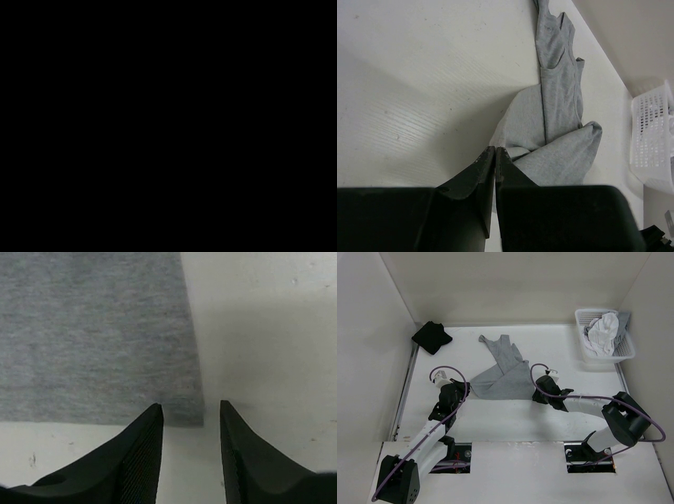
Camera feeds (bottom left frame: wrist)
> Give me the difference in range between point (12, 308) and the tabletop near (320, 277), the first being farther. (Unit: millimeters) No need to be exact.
Approx. 62 millimeters
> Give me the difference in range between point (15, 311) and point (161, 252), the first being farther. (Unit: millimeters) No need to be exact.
Approx. 40 millimeters
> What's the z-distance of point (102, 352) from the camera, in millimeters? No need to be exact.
Approx. 168 millimeters
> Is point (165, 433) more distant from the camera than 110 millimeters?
Yes
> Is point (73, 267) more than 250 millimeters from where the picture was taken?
No
